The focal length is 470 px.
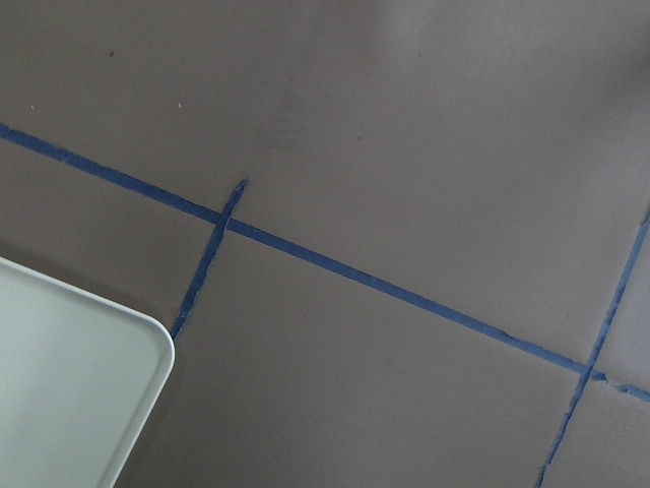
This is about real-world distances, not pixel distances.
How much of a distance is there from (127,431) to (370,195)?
0.922 ft

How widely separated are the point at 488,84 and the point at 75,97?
1.148 feet

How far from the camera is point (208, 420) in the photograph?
0.400 meters

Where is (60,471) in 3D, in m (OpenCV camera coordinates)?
(-0.209, 0.177, 0.371)

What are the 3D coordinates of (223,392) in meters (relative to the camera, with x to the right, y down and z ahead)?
(-0.086, 0.124, 0.401)

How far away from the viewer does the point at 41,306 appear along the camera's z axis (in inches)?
14.12

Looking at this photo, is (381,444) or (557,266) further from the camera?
(557,266)

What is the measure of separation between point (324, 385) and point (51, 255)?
0.247 meters

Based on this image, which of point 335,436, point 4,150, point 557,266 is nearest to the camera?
point 4,150

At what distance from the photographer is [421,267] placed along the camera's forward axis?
1.432ft

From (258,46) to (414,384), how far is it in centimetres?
33.0

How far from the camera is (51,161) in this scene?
0.354 meters

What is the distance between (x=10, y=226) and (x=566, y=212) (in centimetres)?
48.9

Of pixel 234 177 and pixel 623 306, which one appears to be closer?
pixel 234 177

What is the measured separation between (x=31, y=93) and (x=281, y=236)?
21.5 centimetres

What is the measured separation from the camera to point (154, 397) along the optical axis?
1.240 feet

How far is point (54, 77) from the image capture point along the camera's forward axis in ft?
1.147

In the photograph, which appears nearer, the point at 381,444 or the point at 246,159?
the point at 246,159

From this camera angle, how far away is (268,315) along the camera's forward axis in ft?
1.329

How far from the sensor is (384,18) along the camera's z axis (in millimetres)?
407

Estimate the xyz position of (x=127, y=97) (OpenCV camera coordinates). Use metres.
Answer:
(-0.152, -0.115, 0.363)

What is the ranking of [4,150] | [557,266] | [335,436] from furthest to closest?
1. [557,266]
2. [335,436]
3. [4,150]

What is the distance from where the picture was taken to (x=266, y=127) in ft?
1.282
